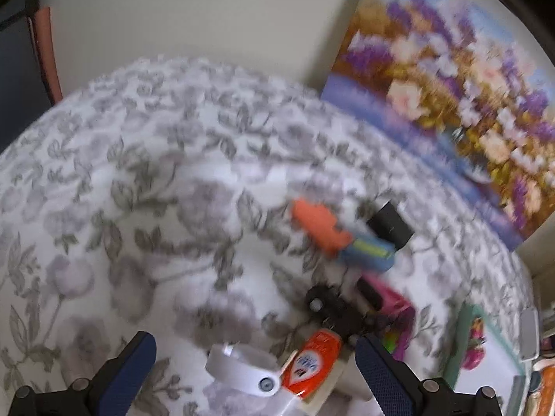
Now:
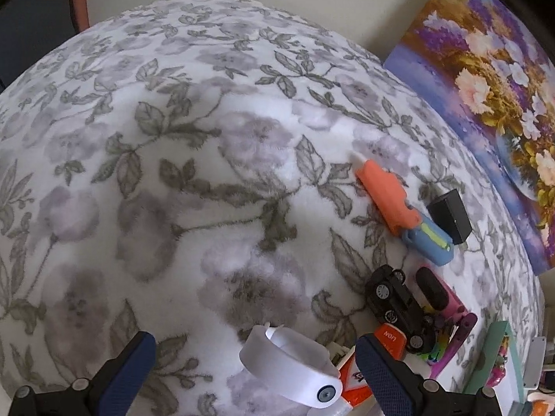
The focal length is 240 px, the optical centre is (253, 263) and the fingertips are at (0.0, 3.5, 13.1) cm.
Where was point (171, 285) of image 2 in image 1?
[153, 323]
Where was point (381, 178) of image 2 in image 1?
[310, 212]
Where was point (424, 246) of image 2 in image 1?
[362, 259]
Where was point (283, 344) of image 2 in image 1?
[240, 356]
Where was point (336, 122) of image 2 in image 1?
[270, 171]
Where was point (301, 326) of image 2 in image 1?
[255, 342]
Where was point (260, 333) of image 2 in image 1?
[219, 349]
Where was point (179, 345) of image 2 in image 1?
[164, 366]
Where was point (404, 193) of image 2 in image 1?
[335, 219]
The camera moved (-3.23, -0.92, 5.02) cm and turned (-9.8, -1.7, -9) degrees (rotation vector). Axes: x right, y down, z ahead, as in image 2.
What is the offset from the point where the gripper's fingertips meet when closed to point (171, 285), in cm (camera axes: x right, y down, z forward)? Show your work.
Same point in image 1: (153, 323)
Lens distortion: too large to triangulate
Depth by eye ≈ 14.7 cm
Right of the camera ≈ -5.2 cm
Down from the camera ≈ 1.5 cm
From the fingertips = (right, down, depth) − fingertips = (-5.2, 1.5, 14.7) − (0.0, 3.5, 13.1) = (-5.2, -2.0, 1.6) cm
Would the fingertips close on that exact spot? no
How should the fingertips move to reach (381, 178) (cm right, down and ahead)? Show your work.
Same point in image 1: (310, 212)
Lens distortion: too large to triangulate
Depth by eye ≈ 17.1 cm
Right of the camera ≈ 10.6 cm
Down from the camera ≈ -7.0 cm
From the fingertips = (right, down, depth) − fingertips = (10.6, -7.0, 17.1) − (0.0, 3.5, 13.1) = (10.6, -10.5, 4.0) cm
Would the fingertips close on that exact spot? no
